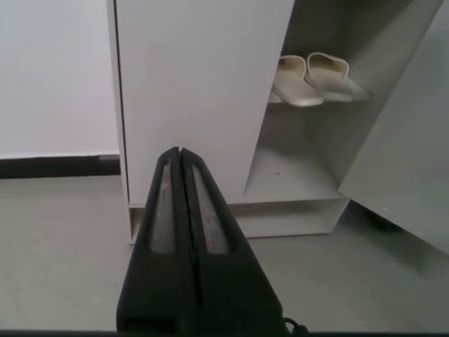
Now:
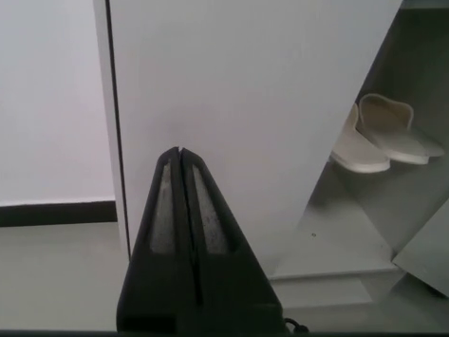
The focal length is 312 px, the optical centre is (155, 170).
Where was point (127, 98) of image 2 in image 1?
[130, 33]
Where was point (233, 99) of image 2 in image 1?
[200, 37]
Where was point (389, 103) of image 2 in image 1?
[330, 61]
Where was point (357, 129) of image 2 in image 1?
[304, 79]
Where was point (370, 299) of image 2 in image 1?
[324, 228]
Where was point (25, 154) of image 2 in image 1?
[43, 110]
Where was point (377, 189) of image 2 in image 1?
[329, 136]
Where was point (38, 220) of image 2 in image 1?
[51, 171]
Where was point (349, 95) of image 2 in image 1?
[280, 37]
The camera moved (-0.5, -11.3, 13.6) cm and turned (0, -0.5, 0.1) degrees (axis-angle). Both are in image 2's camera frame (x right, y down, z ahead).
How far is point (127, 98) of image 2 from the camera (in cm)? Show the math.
In image 1: (130, 33)
Lens distortion: small
Corrected for the turn = (130, 33) rotated by (0, 0.5, -0.1) degrees = (132, 33)
Parallax in y = 33 - 98 = -65 px
Pixels from centre = 33 - 170 = -137 px
Depth = (focal length · move down - pixels from centre · move ahead) / parallax = (312 · (-11.3) - (-137) · 13.6) / (-65) = (-3525.6 - (-1863.2)) / (-65) = -1662.4 / (-65) = 25.6 cm
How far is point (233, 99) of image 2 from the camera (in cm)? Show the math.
In image 1: (200, 37)
Lens distortion: small
Corrected for the turn = (200, 37) rotated by (0, 0.5, -0.1) degrees = (203, 37)
Parallax in y = 37 - 99 = -62 px
Pixels from centre = 37 - 170 = -133 px
Depth = (focal length · move down - pixels from centre · move ahead) / parallax = (312 · (-11.3) - (-133) · 13.6) / (-62) = (-3525.6 - (-1808.8)) / (-62) = -1716.8 / (-62) = 27.7 cm
